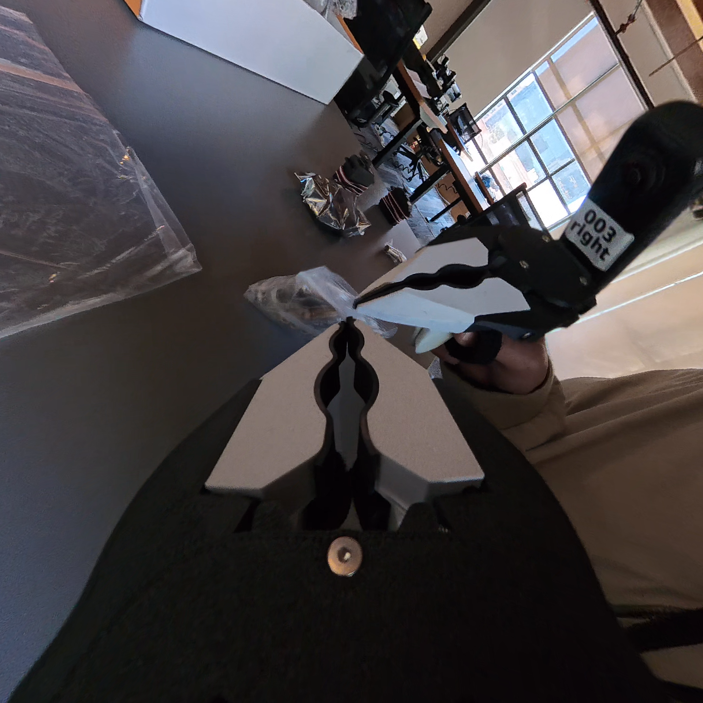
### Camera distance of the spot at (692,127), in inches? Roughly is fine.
Looks like 5 inches.

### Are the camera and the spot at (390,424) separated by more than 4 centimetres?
yes

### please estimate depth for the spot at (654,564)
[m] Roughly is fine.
Estimated at 0.20 metres.

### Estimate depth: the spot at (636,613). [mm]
Roughly 195 millimetres.

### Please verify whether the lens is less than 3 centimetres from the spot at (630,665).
no

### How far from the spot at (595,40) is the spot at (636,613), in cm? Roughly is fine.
Straight line: 691 centimetres.

